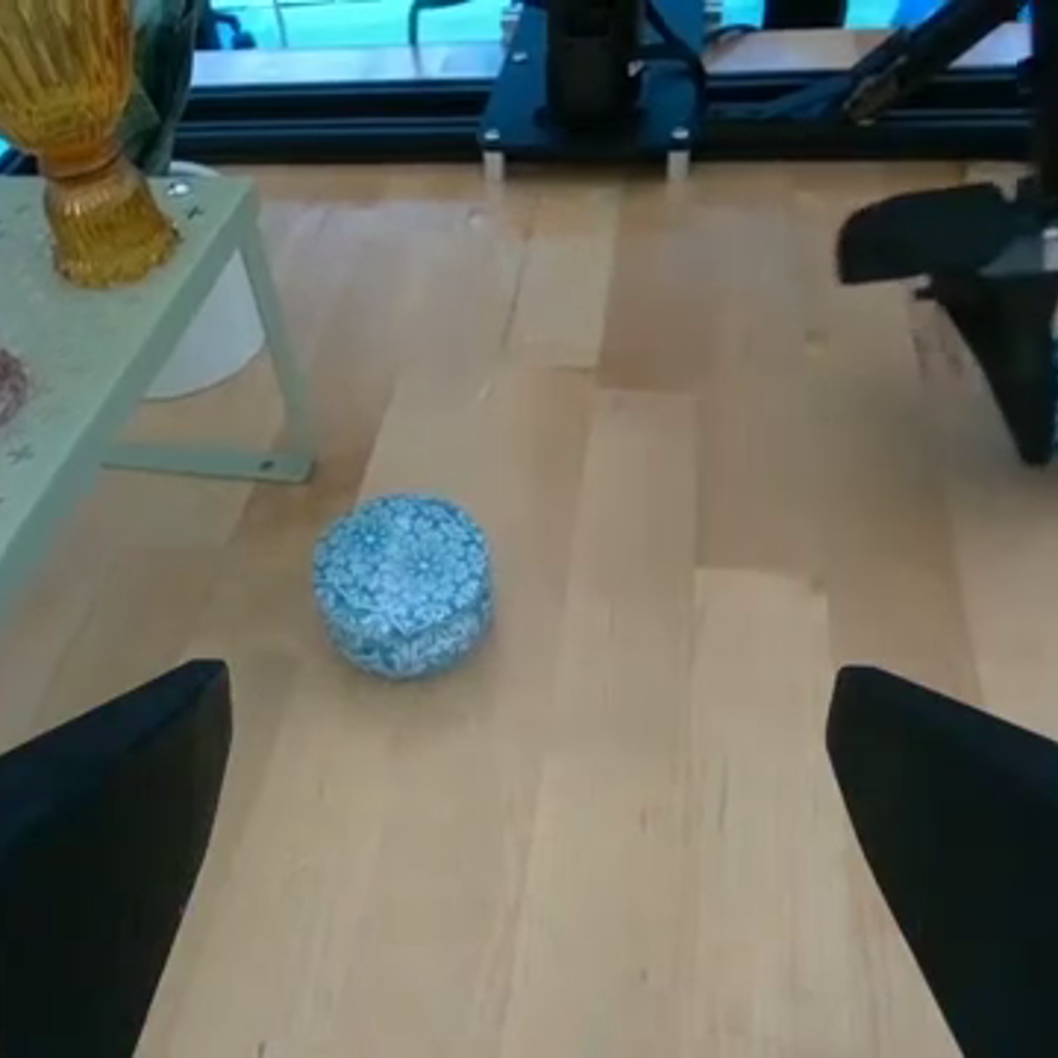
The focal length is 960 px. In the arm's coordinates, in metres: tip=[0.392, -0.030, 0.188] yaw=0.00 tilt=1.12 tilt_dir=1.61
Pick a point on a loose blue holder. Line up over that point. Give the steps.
Loose blue holder: at (404, 583)
Spot straight below the gripper: below the picture
Gap right in the picture ≈ -0.034 m
Gap up in the picture ≈ 0.149 m
Picture right, in the arm's axes = (cos(yaw), sin(yaw)) = (cos(0.00), sin(0.00)) = (1.000, 0.000)
Picture up, in the arm's axes = (-sin(yaw), cos(yaw)) = (0.000, 1.000)
Move = gap right × picture right + gap up × picture up = -0.034 × (1.000, 0.000) + 0.149 × (0.000, 1.000) = (-0.034, 0.149) m
Goal = tip + move = (0.392, -0.030) + (-0.034, 0.149) = (0.358, 0.119) m
Length of the move = √((-0.034)² + 0.149²) = 0.153 m
Already lined up (within 0.02 m)? 0.153 ≥ 0.02, so no
